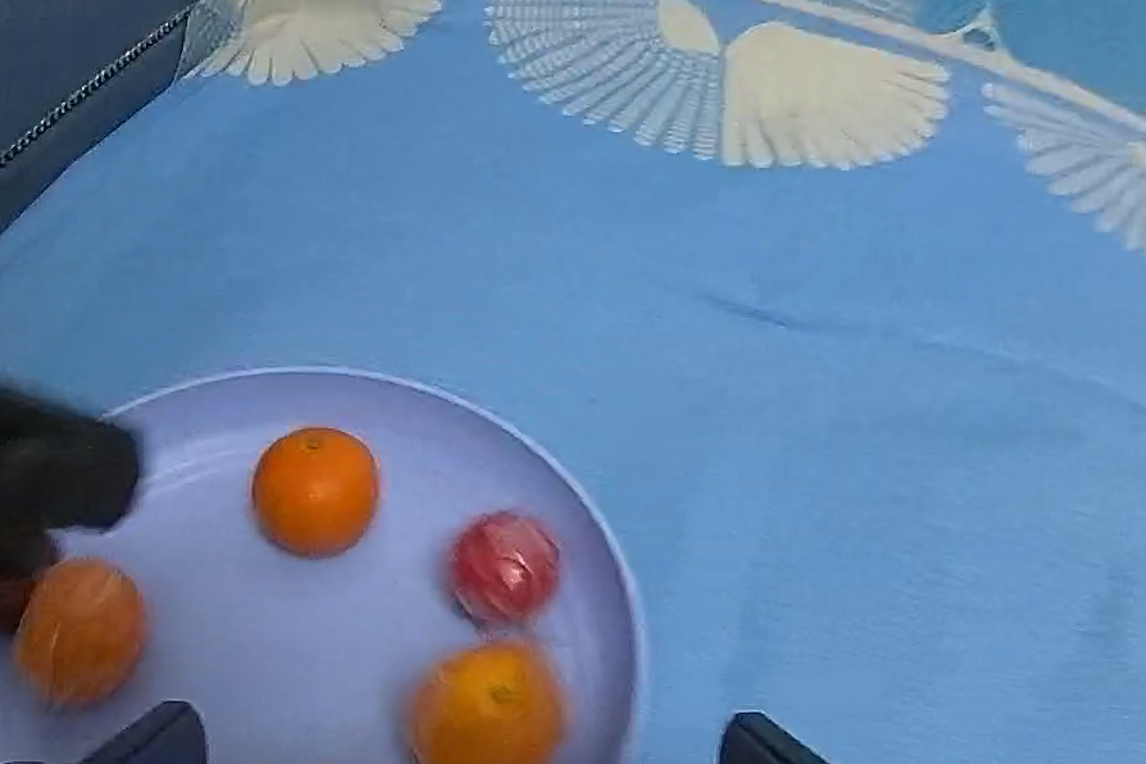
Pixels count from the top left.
- Suppose the frame were flipped horizontally; would the small orange at (x=318, y=478) then be rightward of the red fruit at (x=504, y=559)? Format: JSON
- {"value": "yes"}
- To push the small orange at (x=318, y=478) away from the red fruit at (x=504, y=559), which side of the small orange at (x=318, y=478) does my hand go on, right or left, from the camera's view? Format: JSON
- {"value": "right"}
